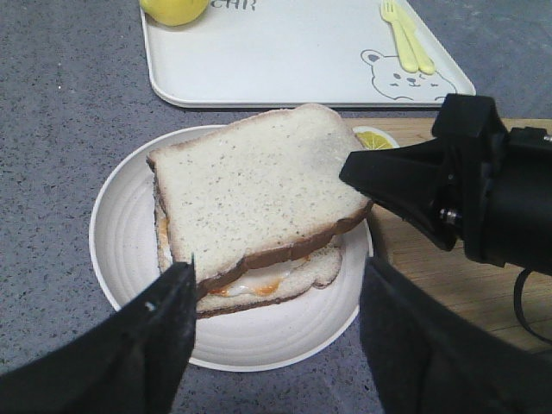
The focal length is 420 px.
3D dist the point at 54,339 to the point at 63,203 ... 0.098 meters
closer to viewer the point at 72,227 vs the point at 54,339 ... the point at 54,339
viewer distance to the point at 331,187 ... 0.268 meters
